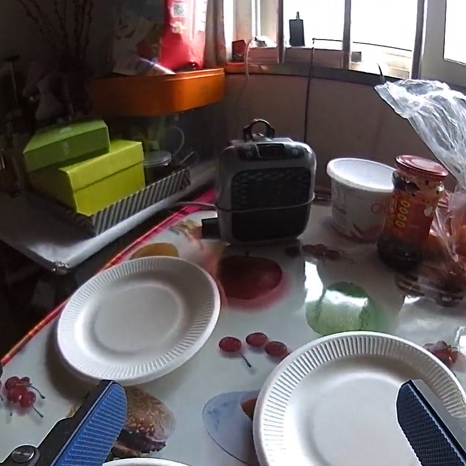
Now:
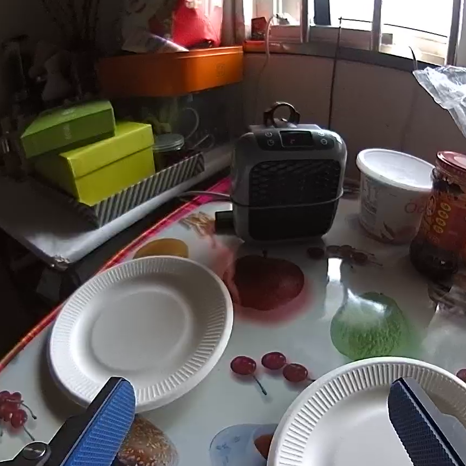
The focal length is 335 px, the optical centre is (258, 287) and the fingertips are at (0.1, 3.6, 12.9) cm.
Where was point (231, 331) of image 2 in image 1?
[218, 317]
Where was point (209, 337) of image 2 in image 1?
[199, 322]
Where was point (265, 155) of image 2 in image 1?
[244, 165]
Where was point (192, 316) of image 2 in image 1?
[184, 305]
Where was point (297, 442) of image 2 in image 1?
[279, 404]
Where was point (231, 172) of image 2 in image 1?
[215, 183]
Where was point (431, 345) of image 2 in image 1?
[399, 325]
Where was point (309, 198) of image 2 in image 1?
[285, 202]
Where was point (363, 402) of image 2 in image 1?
[337, 370]
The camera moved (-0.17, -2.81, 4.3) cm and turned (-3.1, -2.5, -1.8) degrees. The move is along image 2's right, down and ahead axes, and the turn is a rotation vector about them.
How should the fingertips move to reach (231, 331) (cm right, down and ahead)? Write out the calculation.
In image 1: (218, 317)
Lens distortion: small
With the camera's turn undone = (218, 317) rotated by (3.1, 2.5, 1.8) degrees = (232, 298)
Shift in y = 298 - 331 = -33 px
Pixels from centre = 298 - 287 = 11 px
Depth = (focal length · move down - pixels from centre · move ahead) / shift = (335 · (-2.81) - 11 · 4.3) / (-33) = (-941.35 - 47.3) / (-33) = -988.65 / (-33) = 30.0 cm
Right of the camera = (x - centre x) · depth / focal length = (231 - 258) · 30.0 / 335 = -2.4 cm
Down from the camera = (y - centre y) · depth / focal length = (331 - 287) · 30.0 / 335 = 3.9 cm
Offset = (right, down, depth) - fingertips = (-2.4, 3.9, 30.0) - (0.1, 3.6, 12.9) = (-2.5, 0.3, 17.1) cm
Between the fingers? no
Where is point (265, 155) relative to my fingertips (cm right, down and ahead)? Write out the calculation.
In image 1: (244, 165)
Lens distortion: small
With the camera's turn undone = (244, 165) rotated by (3.1, 2.5, 1.8) degrees = (263, 144)
Shift in y = 144 - 155 = -11 px
Pixels from centre = 144 - 287 = -143 px
Depth = (focal length · move down - pixels from centre · move ahead) / shift = (335 · (-2.81) - (-143) · 4.3) / (-11) = (-941.35 - (-614.9)) / (-11) = -326.45 / (-11) = 29.7 cm
Right of the camera ≈ 0.6 cm
Down from the camera ≈ -12.3 cm
Offset = (right, down, depth) - fingertips = (0.6, -12.3, 29.7) - (0.1, 3.6, 12.9) = (0.5, -15.9, 16.8) cm
Between the fingers? no
